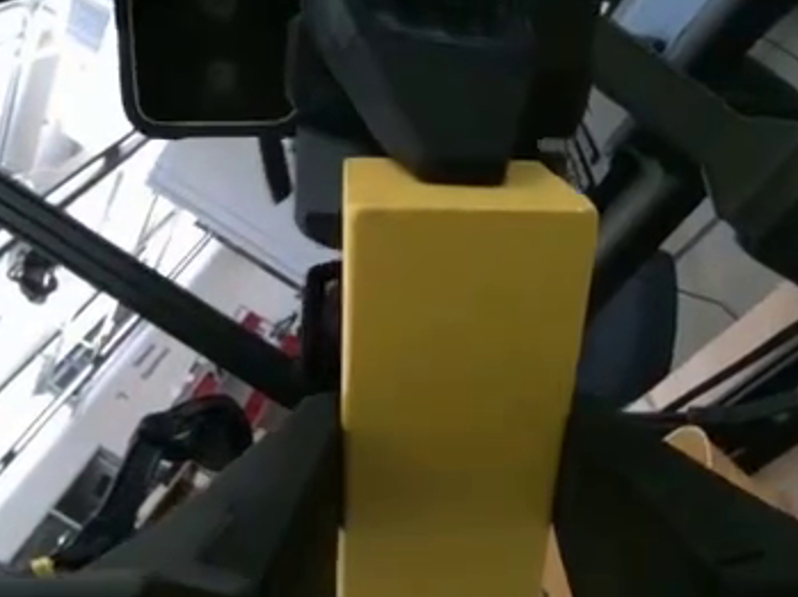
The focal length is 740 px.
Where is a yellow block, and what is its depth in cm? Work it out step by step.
Pixel: (472, 257)
Edges: (343, 383), (572, 386)
Apparent size = √((572 - 343)² + (386 - 383)²) = 229 px
Real size ≈ 2.9 cm
Distance = focal length · real size / apparent size = 740 · 2.9 / 229 = 9.4 cm
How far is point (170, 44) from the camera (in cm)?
17.9
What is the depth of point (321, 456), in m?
0.084
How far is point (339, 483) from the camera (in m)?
0.097
